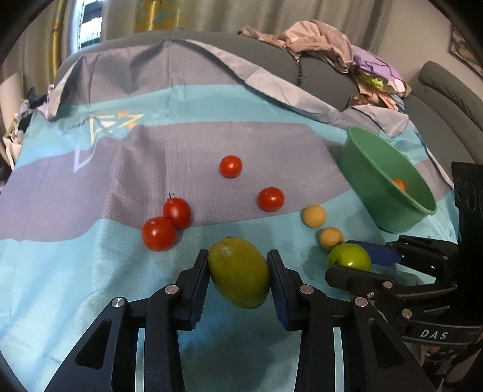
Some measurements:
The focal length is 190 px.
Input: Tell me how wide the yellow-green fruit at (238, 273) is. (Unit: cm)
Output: around 3.3 centimetres
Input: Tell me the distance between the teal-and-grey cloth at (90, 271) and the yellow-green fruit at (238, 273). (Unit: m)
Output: around 0.116 metres
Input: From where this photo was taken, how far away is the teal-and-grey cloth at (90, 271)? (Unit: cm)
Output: around 10.2 centimetres
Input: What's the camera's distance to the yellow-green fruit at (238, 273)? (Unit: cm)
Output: around 9.4 centimetres
